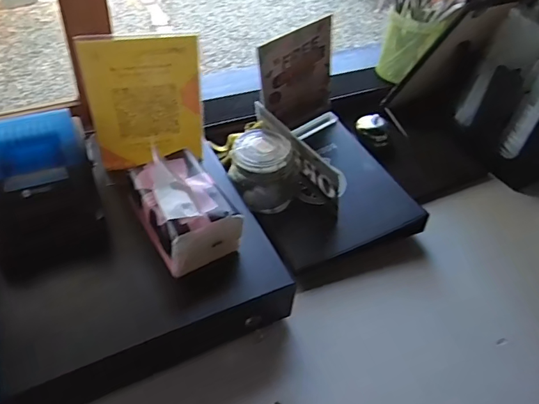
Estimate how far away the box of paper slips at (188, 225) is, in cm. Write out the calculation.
Edges: (153, 148), (218, 259)
True size ≈ 16.1 cm
Size in the image = √((218 - 153)² + (259 - 148)²) = 129 px
Focal length ≈ 450 px
Depth = focal length · true size / size in the image = 450 · 16.1 / 129 = 56.2 cm
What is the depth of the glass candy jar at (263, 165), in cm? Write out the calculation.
Edges: (262, 128), (262, 214)
True size ≈ 13.7 cm
Size in the image = 214 - 128 = 86 px
Depth = focal length · true size / size in the image = 450 · 13.7 / 86 = 71.7 cm
